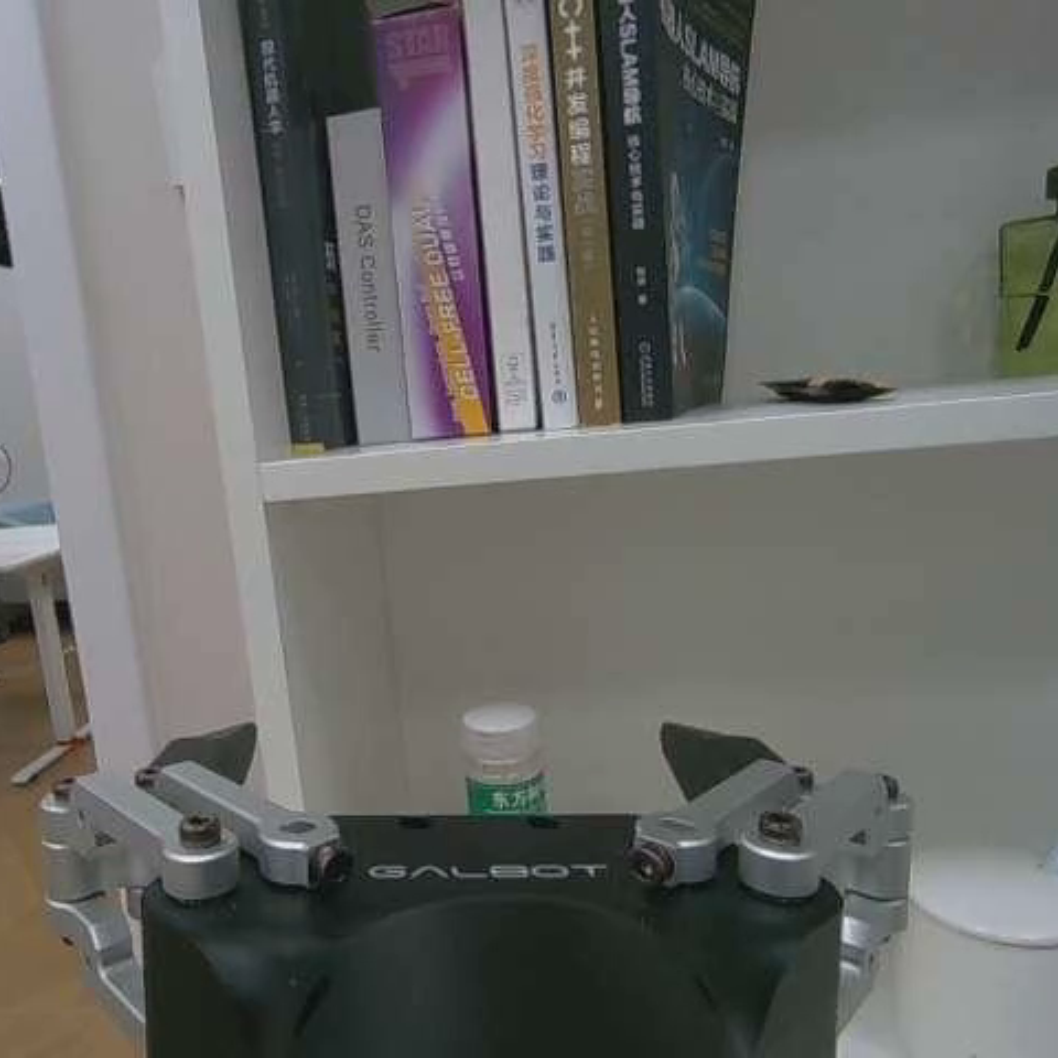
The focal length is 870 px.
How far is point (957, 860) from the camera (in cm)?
44.3
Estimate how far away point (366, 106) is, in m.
0.464
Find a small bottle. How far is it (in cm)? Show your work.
Location: (497, 737)
Edge pixels: (469, 762), (541, 756)
Span in pixels = √((541 − 469)² + (762 − 756)²) = 72 px
True span ≈ 3.6 cm
Distance from the camera = focal length × true span ÷ span in pixels = 870 × 3.6 ÷ 72 = 43.5 cm
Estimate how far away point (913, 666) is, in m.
0.584
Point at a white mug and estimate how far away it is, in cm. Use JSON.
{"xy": [1008, 959], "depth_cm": 38.9}
